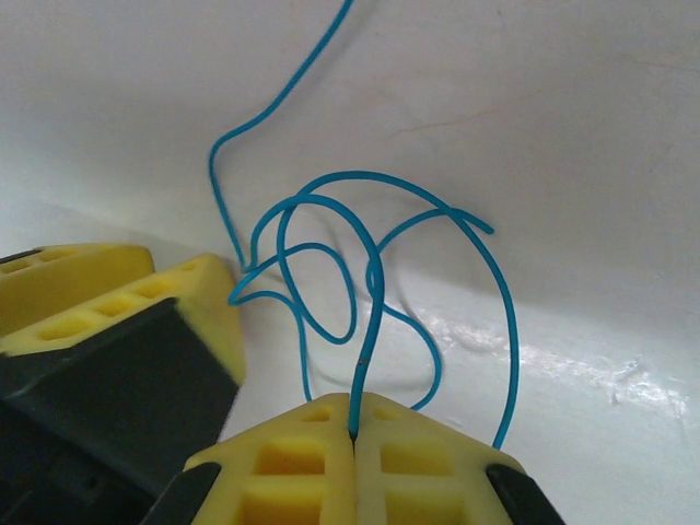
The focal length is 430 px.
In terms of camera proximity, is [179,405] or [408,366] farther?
[408,366]

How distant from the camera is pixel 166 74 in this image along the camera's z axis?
0.132 metres

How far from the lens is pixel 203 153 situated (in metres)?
0.136

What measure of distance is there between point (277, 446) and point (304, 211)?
0.239ft

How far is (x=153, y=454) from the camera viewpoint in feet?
0.348

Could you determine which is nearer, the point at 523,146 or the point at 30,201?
the point at 523,146

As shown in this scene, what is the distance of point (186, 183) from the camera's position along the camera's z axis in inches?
5.63

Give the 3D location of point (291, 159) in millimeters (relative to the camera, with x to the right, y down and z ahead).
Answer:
(-16, -30, 124)

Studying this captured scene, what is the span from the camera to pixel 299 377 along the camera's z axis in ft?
0.497

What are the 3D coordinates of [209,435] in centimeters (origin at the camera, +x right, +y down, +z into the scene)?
(-3.9, 4.9, 12.1)

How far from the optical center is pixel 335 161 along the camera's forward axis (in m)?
0.119

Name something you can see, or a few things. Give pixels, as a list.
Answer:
- blue cable (372, 263)

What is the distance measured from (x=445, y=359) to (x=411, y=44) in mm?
85

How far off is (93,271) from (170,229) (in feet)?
0.102

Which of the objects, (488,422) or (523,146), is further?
(488,422)

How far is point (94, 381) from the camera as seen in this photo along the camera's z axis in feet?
0.303

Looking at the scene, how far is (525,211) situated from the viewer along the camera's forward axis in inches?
4.07

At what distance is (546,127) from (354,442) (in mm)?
78
